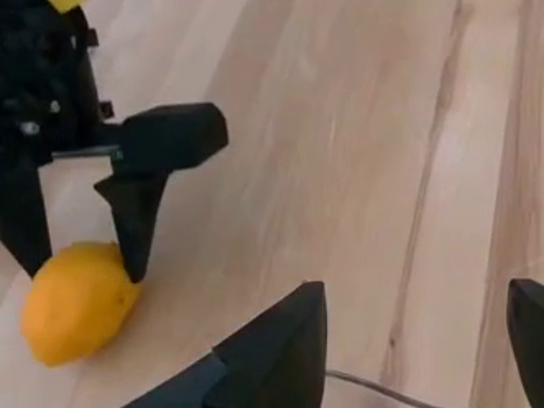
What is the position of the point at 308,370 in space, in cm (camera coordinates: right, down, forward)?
(0.6, 2.7, 8.7)

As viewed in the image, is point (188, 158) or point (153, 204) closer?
point (188, 158)

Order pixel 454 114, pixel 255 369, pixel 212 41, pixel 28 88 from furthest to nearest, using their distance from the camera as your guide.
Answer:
pixel 212 41 > pixel 454 114 > pixel 28 88 > pixel 255 369

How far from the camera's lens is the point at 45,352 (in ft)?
1.063

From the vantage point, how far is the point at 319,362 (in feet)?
0.311

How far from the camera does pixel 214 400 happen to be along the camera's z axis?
0.206 ft

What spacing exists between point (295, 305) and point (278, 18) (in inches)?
15.96

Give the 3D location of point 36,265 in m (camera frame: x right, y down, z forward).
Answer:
(-0.139, 0.038, 0.349)

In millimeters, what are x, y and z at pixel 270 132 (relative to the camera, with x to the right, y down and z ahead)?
(0, -52, 395)

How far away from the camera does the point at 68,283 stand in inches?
12.82

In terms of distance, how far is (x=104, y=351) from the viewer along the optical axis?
0.355 meters

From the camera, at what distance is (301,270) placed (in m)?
0.327

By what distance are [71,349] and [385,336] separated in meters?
0.180

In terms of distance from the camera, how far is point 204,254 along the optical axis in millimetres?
363

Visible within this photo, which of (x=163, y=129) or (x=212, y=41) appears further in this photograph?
(x=212, y=41)

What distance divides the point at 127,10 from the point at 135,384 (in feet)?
1.211

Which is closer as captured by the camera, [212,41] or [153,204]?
[153,204]

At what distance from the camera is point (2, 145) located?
264 mm

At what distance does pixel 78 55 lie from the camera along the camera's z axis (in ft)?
0.979

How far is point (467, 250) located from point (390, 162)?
0.269 feet

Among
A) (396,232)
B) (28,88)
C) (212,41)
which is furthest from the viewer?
(212,41)

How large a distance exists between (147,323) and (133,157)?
0.119 metres

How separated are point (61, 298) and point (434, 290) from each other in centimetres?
21.0
